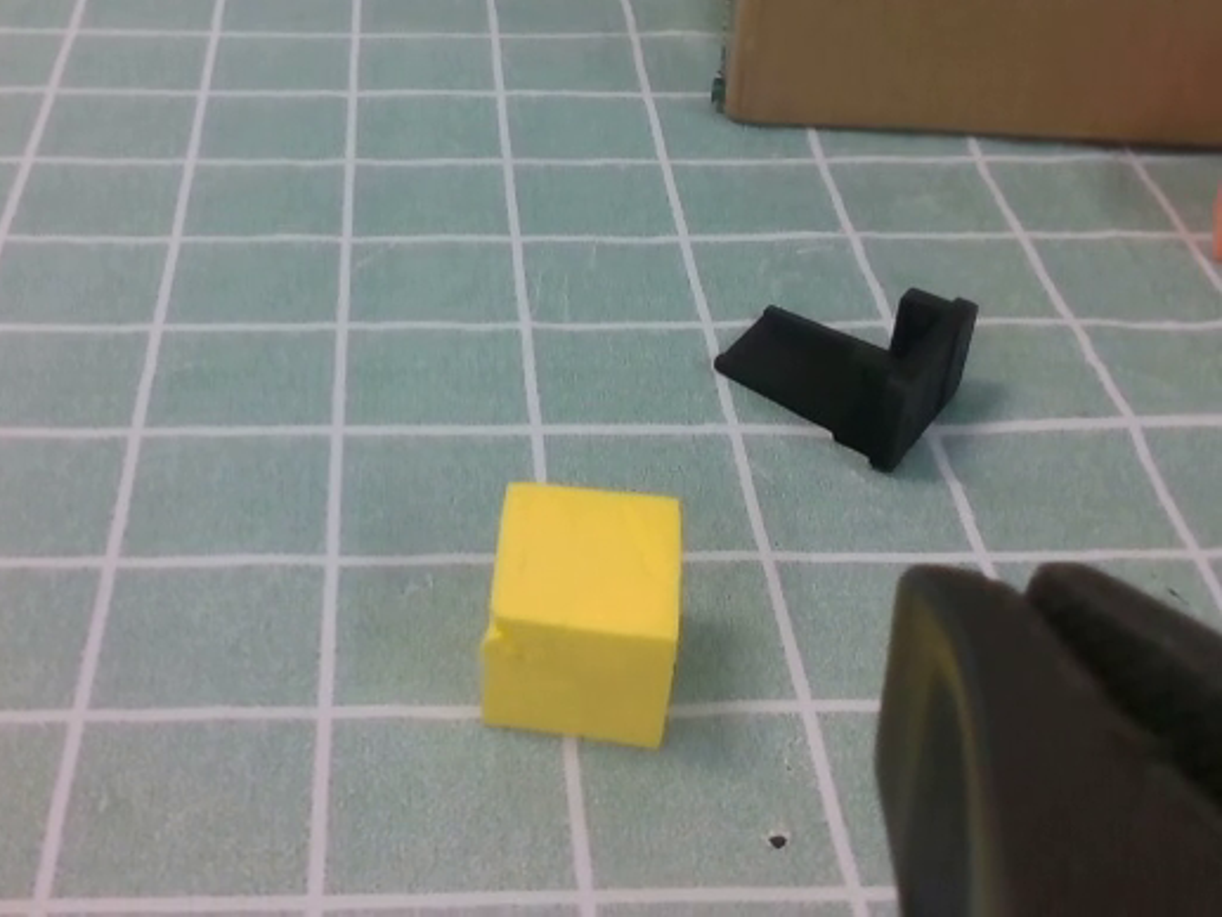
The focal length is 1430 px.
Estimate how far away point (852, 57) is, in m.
0.430
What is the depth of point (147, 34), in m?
0.493
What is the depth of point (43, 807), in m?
0.269
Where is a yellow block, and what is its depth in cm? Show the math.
Location: (582, 610)
Edges: (567, 737), (602, 491)
Span in pixels = √((602 - 567)² + (737 - 491)²) = 248 px
Actual span ≈ 4.8 cm
Distance = focal length × actual span / span in pixels = 1430 × 4.8 / 248 = 27.7 cm
